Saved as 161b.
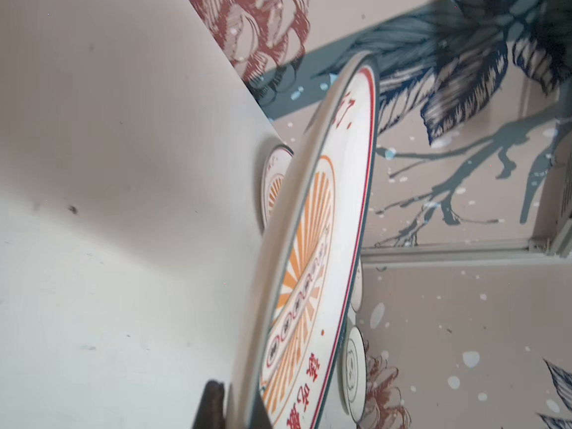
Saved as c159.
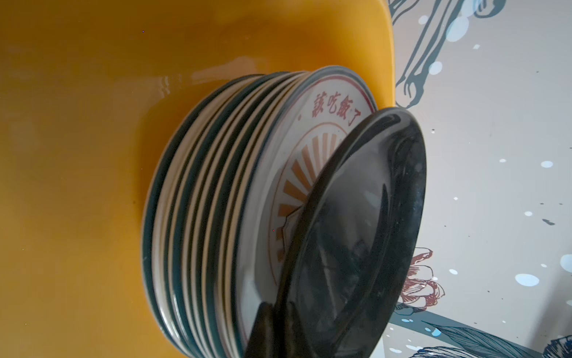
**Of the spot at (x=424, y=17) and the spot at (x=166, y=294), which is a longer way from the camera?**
The spot at (x=424, y=17), it's more distant.

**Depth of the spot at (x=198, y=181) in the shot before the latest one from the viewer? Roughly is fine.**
Approximately 331 millimetres.

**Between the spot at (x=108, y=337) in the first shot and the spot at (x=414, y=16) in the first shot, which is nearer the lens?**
It looks like the spot at (x=108, y=337) in the first shot is nearer.

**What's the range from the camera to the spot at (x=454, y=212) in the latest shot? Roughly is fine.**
Depth: 346 millimetres.

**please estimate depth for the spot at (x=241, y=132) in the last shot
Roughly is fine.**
Depth: 102 millimetres.

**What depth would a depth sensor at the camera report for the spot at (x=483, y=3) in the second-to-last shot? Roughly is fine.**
The camera is 389 millimetres from the spot at (x=483, y=3) in the second-to-last shot.

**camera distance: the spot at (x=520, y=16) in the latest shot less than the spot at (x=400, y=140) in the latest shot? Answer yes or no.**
No.

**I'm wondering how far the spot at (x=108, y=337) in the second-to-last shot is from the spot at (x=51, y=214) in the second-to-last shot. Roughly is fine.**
I'd say 89 millimetres.

